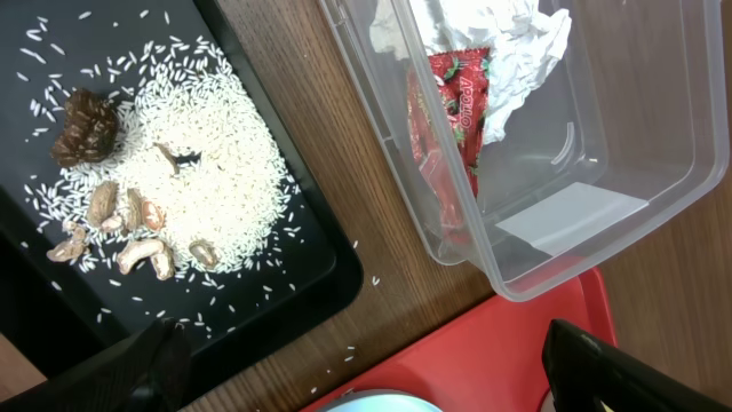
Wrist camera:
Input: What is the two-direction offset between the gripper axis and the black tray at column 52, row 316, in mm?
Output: The gripper should go 198 millimeters left and 92 millimeters down.
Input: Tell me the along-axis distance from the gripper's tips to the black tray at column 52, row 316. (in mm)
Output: Approximately 107 millimeters.
